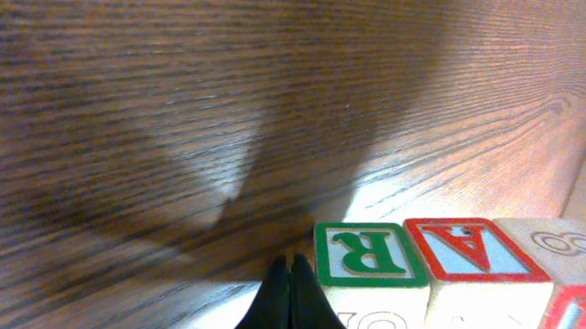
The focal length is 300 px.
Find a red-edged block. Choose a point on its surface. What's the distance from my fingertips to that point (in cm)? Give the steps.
Where the fingertips would meet: at (291, 270), depth ≈ 9.5 cm
Red-edged block: at (491, 284), depth ≈ 7.4 cm
Forward = object depth − fingertip depth = 7.4 − 9.5 = -2.1 cm
Right of the fingertips ≈ 5.1 cm
Down from the fingertips ≈ -0.3 cm
Distance = √(forward² + right² + down²) = √((-2.1)² + 5.1² + (-0.3)²) = 5.5 cm
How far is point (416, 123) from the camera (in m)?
0.129
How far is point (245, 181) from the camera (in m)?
0.081
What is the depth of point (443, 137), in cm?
15.0
